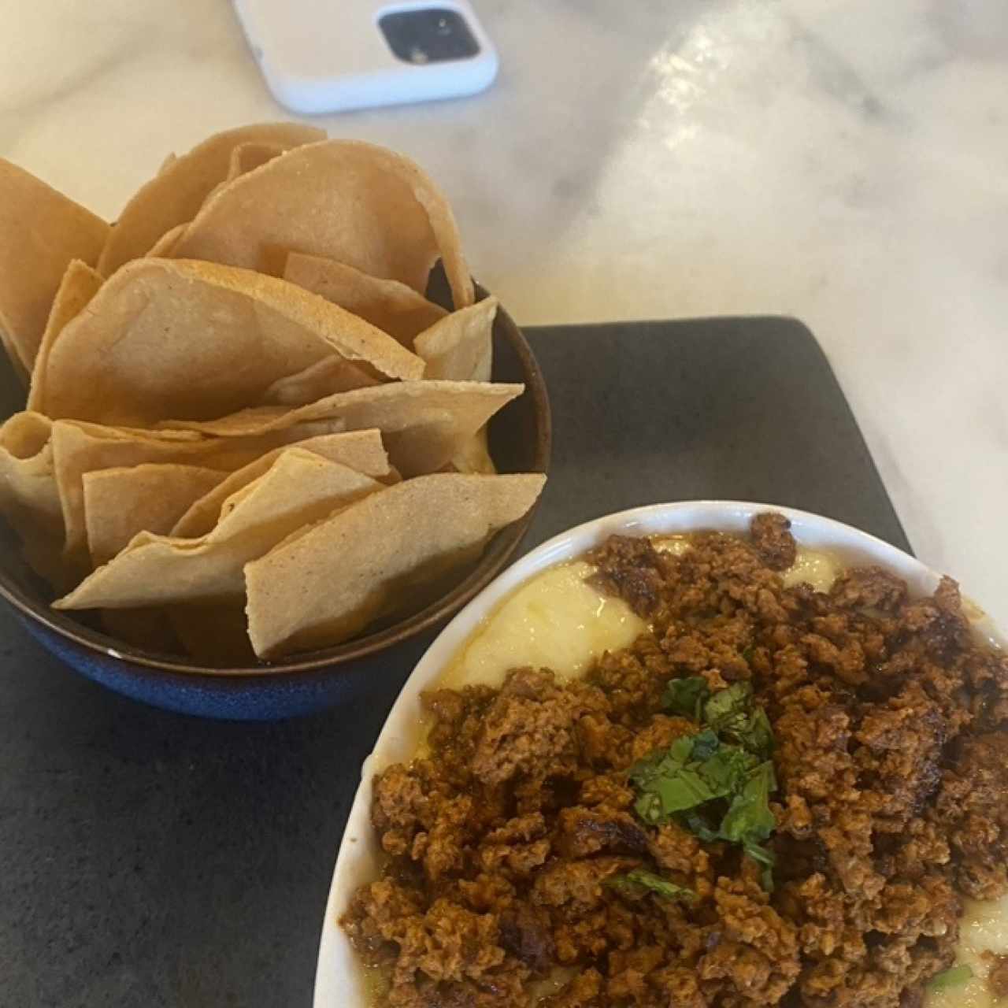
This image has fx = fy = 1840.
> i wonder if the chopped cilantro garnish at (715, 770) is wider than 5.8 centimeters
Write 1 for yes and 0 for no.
0
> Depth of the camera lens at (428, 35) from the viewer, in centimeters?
Roughly 62.1 centimeters
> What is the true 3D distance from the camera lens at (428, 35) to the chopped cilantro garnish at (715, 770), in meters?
Roughly 0.325 meters
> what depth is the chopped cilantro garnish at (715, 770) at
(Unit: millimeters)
Roughly 387 millimeters
